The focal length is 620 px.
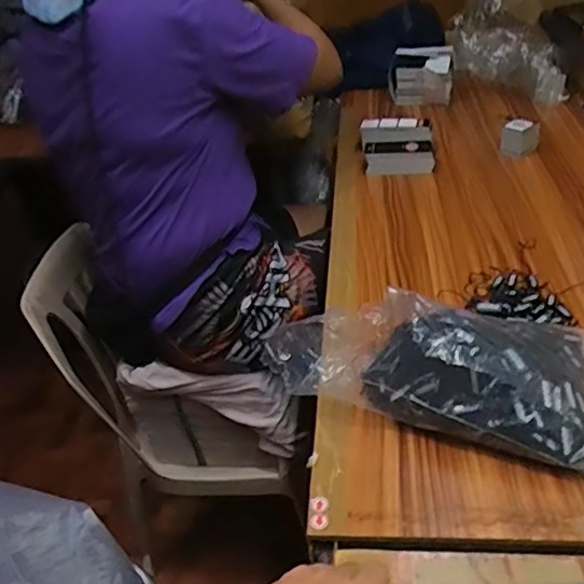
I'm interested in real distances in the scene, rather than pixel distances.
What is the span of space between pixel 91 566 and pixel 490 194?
29.20 inches

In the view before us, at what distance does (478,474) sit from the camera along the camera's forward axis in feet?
1.773

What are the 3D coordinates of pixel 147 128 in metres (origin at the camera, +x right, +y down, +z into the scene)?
(-0.195, -0.219, 0.828)

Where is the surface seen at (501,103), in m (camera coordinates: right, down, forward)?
(0.428, -0.384, 1.257)

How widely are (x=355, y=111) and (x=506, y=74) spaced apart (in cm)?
31.2

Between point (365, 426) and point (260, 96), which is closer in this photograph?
point (365, 426)

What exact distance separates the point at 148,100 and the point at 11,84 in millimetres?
797

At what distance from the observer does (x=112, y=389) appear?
1.124 m

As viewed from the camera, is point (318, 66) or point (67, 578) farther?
point (318, 66)

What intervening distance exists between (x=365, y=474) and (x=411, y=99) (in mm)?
929

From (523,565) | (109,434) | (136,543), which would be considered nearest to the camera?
(523,565)

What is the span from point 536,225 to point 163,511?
1153 mm

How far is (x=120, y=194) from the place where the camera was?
2.902ft

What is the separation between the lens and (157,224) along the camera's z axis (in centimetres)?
90.1

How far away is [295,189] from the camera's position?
1.335 m

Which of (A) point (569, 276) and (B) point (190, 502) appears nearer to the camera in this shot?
(A) point (569, 276)

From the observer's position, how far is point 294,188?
1.331m

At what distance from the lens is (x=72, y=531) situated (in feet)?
1.995

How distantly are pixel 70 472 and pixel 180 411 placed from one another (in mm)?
858

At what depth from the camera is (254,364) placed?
990mm

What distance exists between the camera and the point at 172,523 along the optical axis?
156.0 cm

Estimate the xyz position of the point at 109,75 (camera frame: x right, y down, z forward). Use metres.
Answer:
(-0.239, -0.283, 0.806)

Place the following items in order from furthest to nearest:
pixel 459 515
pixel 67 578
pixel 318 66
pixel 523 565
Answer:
pixel 318 66, pixel 67 578, pixel 459 515, pixel 523 565
